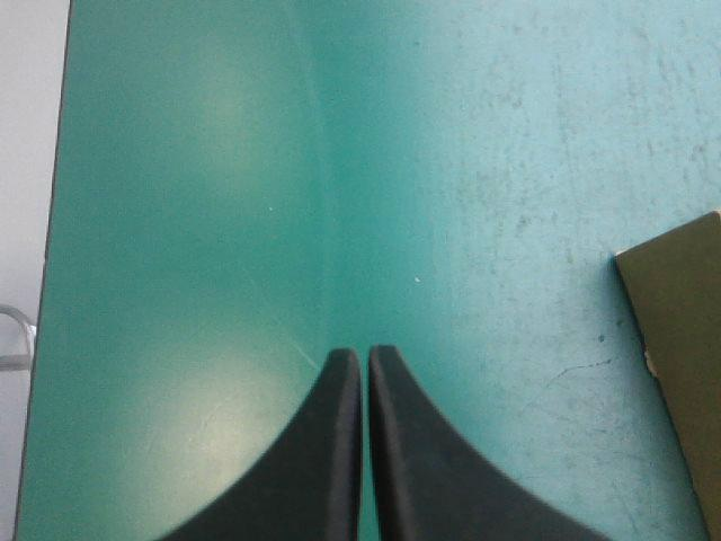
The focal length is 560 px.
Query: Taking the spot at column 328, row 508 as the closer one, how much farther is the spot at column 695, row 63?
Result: 26.7 cm
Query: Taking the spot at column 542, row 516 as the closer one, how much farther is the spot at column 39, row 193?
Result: 33.9 cm
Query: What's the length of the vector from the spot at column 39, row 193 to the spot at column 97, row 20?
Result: 13.3 cm
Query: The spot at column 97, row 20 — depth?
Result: 41.3 cm
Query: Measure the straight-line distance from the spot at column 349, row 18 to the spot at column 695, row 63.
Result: 21.4 cm
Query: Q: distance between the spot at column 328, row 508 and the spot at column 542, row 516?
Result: 2.4 cm
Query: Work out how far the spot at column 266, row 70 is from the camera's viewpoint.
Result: 38.1 cm
